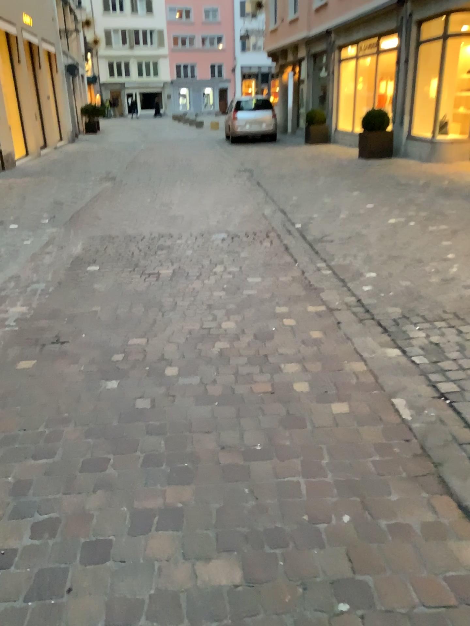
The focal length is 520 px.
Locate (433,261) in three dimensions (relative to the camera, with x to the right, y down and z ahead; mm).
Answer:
(1707, -381, 4418)

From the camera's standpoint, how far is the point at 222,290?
3918 millimetres

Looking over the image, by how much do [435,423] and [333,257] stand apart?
2.72m

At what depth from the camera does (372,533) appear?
164 cm

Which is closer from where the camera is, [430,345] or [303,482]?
[303,482]

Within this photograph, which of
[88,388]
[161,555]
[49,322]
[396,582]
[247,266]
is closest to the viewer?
[396,582]

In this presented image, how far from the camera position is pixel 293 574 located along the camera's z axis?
58.9 inches

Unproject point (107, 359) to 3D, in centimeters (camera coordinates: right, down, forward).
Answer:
(-70, 30, 286)

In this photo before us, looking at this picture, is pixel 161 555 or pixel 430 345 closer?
pixel 161 555

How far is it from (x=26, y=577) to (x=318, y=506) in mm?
932

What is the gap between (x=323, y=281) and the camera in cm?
410

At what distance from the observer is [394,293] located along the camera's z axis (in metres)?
3.76

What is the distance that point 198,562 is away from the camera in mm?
1530

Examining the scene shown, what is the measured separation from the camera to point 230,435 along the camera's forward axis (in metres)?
2.16

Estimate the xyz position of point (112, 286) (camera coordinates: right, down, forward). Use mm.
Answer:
(-969, -160, 4117)

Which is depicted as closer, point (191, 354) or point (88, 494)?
point (88, 494)

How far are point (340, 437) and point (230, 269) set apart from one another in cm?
253

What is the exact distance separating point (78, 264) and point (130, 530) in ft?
11.3

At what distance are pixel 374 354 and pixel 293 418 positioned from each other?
0.82 metres

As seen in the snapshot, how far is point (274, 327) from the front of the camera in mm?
3236

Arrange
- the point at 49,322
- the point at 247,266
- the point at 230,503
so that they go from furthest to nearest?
the point at 247,266 → the point at 49,322 → the point at 230,503

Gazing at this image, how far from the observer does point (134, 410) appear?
7.73ft

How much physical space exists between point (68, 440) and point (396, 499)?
1.32 meters
